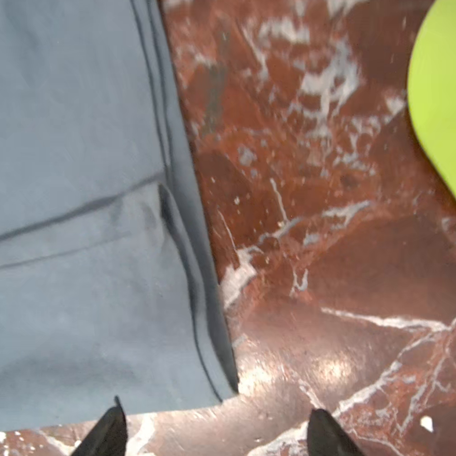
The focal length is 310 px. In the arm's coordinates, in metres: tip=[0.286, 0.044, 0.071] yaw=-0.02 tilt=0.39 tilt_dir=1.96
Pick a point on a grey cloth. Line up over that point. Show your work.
Grey cloth: pixel (4, 285)
Spot straight below the gripper: (230, 338)
Offset right in the image ≈ -0.121 m
Offset up in the image ≈ 0.023 m
Image right, in the arm's axes = (cos(yaw), sin(yaw)) = (cos(-0.02), sin(-0.02)) = (1.000, -0.020)
Image up, in the arm's axes = (-sin(yaw), cos(yaw)) = (0.020, 1.000)
Move = offset right × image right + offset up × image up = -0.121 × (1.000, -0.020) + 0.023 × (0.020, 1.000) = (-0.121, 0.025) m
Goal = tip + move = (0.286, 0.044) + (-0.121, 0.025) = (0.165, 0.069) m
Distance to move = √((-0.121)² + 0.025²) = 0.124 m
Lined up already (within 0.02 m)? 0.124 ≥ 0.02, so no
